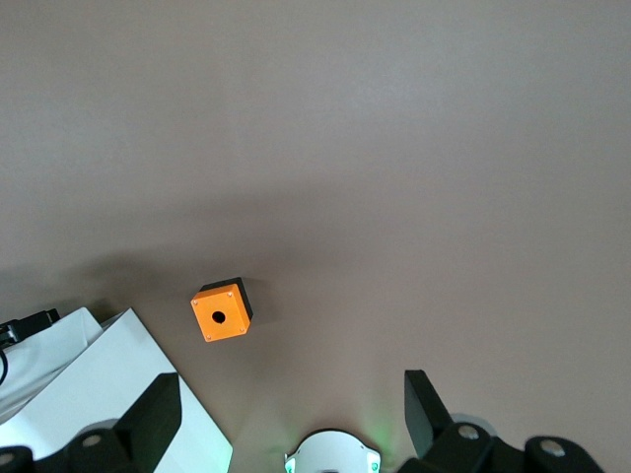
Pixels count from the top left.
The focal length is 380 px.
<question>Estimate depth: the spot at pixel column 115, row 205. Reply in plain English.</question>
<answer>Depth: 63.2 centimeters.</answer>
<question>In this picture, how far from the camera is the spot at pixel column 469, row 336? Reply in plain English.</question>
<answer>Somewhere near 67.8 centimeters.</answer>
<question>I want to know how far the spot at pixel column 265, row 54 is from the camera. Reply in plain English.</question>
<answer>Roughly 56.2 centimeters from the viewpoint.</answer>
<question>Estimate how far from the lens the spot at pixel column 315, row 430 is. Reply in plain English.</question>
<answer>That's 74.4 centimeters.</answer>
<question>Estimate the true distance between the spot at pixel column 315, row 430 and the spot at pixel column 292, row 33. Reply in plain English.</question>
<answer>Looks like 70.2 centimeters.</answer>
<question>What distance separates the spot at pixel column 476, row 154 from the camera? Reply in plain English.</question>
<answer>I'd say 59.1 centimeters.</answer>
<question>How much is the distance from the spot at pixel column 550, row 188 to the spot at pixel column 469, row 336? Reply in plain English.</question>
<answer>The distance is about 28.3 centimeters.</answer>
